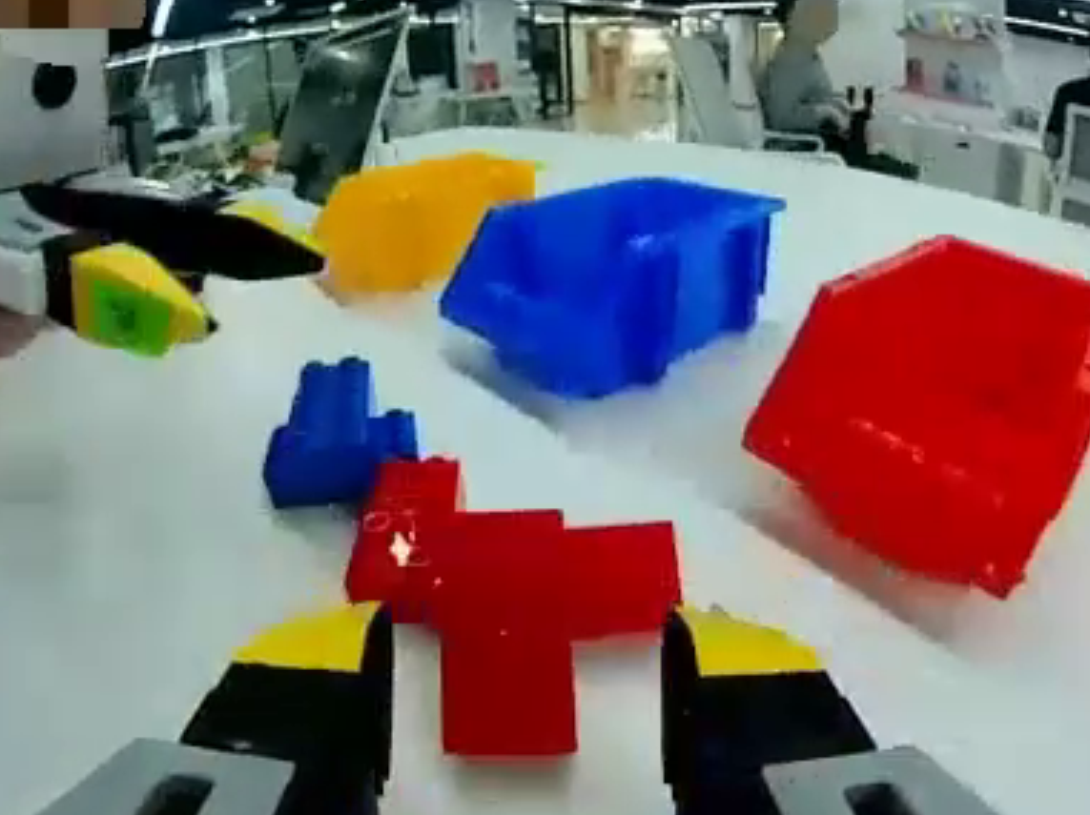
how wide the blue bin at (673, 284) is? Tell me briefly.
Measured across, the blue bin at (673, 284) comes to 17.7 cm.
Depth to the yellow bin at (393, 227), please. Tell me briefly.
The yellow bin at (393, 227) has a depth from the camera of 42.4 cm.
